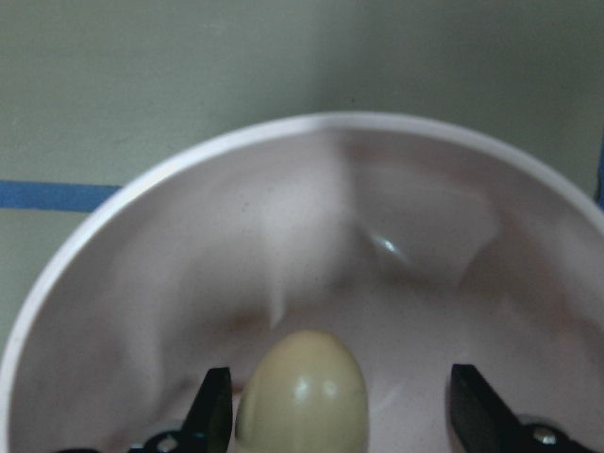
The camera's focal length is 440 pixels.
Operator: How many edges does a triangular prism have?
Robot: Nine
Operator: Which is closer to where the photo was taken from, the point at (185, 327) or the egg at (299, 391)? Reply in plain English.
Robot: The closer one is the egg at (299, 391).
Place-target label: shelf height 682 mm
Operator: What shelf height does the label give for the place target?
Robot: 682 mm
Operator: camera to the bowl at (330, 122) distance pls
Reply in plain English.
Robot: The bowl at (330, 122) sits about 0.13 metres away.
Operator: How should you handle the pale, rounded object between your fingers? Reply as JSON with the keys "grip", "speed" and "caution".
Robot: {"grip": "gentle, from both sides", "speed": "slow", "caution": "avoid squeezing hard, as it may be fragile or slippery"}
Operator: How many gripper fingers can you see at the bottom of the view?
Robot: Two
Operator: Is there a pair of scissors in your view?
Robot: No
